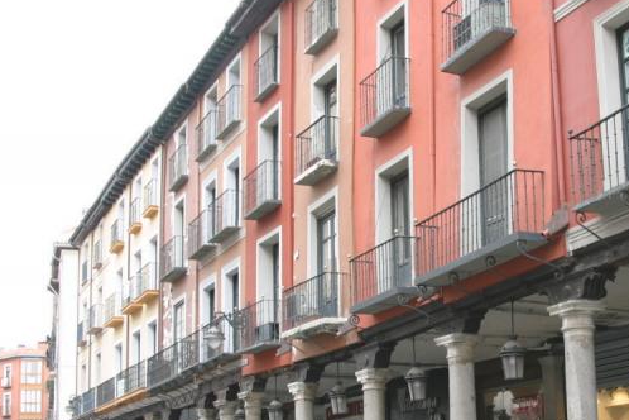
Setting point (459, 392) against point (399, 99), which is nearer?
point (459, 392)

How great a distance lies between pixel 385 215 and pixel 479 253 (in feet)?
17.3

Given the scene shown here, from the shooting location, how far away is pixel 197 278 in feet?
101

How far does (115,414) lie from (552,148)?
1168 inches

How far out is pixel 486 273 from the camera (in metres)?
15.8

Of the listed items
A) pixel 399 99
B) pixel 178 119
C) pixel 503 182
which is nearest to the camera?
pixel 503 182

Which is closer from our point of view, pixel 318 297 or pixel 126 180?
pixel 318 297

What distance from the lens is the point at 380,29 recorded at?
815 inches

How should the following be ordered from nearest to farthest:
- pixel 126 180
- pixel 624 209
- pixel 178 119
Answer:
1. pixel 624 209
2. pixel 178 119
3. pixel 126 180

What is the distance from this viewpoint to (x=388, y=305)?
58.9 feet

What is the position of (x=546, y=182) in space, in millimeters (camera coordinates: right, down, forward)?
(3431, -416, 14740)

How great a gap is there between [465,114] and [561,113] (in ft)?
8.78

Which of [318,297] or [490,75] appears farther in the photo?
[318,297]

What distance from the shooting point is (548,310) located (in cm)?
1538

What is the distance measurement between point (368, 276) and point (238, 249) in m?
8.44

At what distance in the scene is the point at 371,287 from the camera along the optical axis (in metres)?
19.3

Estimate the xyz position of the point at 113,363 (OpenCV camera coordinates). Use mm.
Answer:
(-8326, 6426, 42935)

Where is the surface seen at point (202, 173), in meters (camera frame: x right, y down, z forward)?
(-3.38, -1.07, 31.79)

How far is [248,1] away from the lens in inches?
1062

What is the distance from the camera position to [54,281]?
6120 centimetres

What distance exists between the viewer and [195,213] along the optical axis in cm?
3230

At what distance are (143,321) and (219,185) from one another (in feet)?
32.8

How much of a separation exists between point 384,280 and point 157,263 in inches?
732
